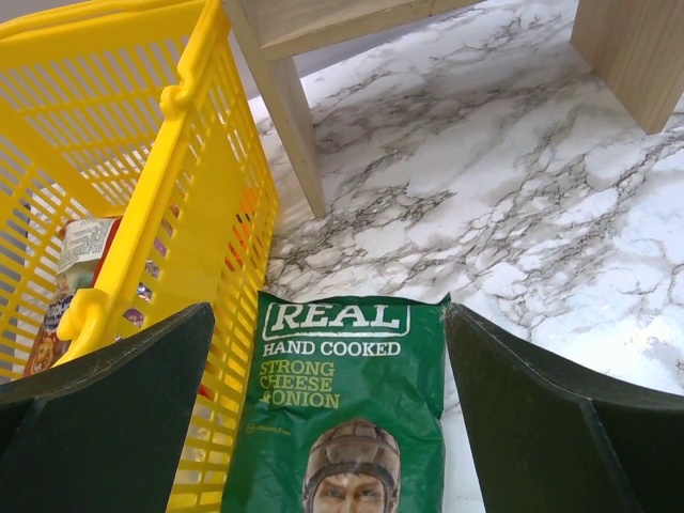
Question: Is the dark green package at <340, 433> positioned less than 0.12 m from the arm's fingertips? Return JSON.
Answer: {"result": false}

